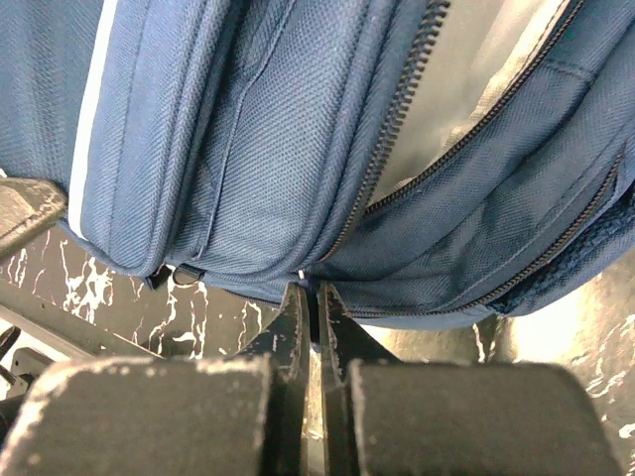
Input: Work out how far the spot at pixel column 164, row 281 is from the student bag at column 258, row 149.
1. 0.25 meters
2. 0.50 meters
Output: 1
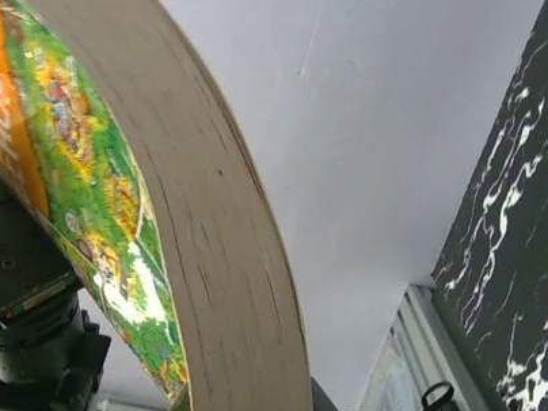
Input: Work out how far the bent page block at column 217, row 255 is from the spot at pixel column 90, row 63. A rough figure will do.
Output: 0.04 meters
